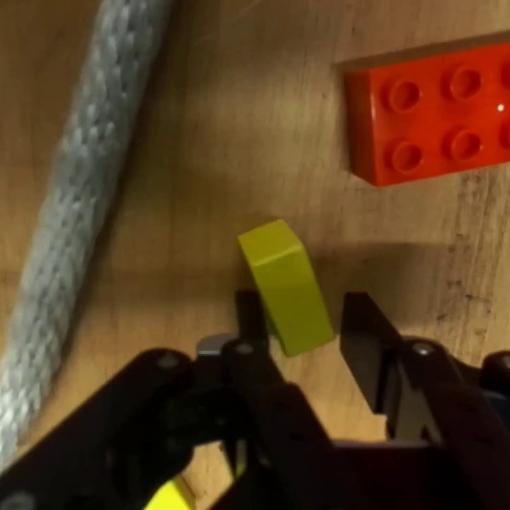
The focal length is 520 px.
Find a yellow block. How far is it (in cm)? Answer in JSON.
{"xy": [295, 297], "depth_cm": 15.0}
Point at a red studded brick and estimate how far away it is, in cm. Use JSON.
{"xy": [478, 105], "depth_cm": 13.9}
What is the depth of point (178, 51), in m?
0.146
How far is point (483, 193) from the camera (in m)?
0.169
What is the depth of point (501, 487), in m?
0.075
